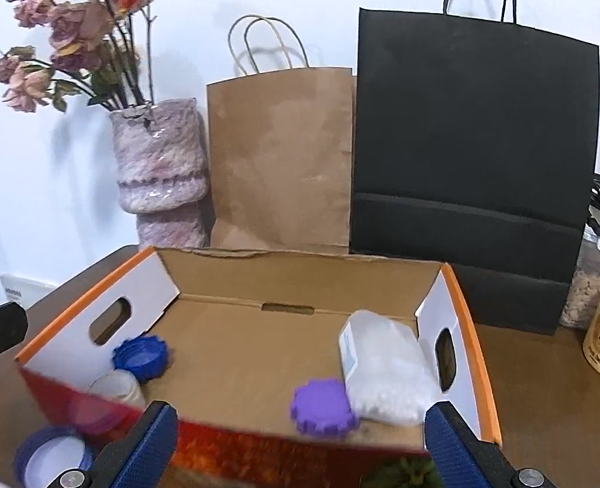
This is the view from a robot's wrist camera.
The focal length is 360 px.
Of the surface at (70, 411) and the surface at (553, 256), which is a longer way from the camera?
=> the surface at (553, 256)
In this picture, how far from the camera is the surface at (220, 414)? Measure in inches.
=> roughly 9.8 inches
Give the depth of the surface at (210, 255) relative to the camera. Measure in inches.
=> roughly 15.3 inches
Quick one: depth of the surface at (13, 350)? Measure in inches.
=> roughly 12.5 inches
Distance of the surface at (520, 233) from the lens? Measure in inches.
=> roughly 12.5 inches
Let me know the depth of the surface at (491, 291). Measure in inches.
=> roughly 13.5 inches
